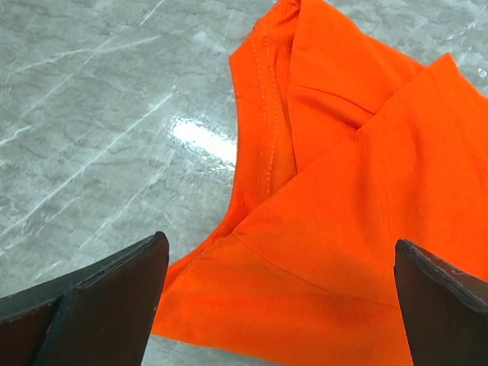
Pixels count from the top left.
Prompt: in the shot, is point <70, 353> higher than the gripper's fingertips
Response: no

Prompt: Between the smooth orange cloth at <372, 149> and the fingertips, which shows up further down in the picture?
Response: the fingertips

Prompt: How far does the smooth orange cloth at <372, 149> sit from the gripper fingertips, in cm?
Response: 13.9cm

